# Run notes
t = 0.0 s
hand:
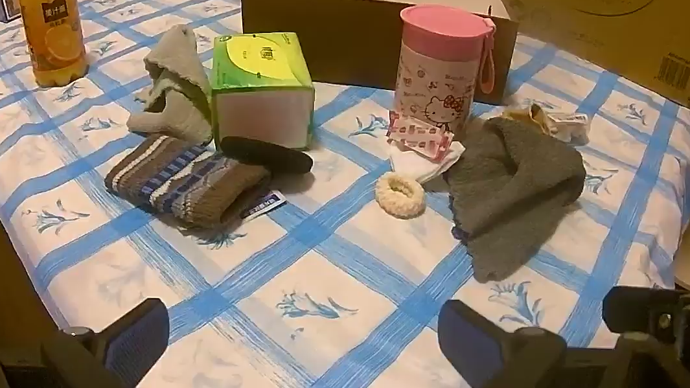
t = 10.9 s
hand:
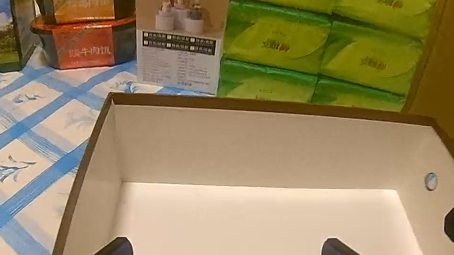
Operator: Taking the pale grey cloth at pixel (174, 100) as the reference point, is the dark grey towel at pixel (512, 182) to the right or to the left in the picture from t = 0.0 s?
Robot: Right
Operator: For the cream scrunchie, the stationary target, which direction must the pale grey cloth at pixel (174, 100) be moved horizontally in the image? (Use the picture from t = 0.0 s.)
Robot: Right
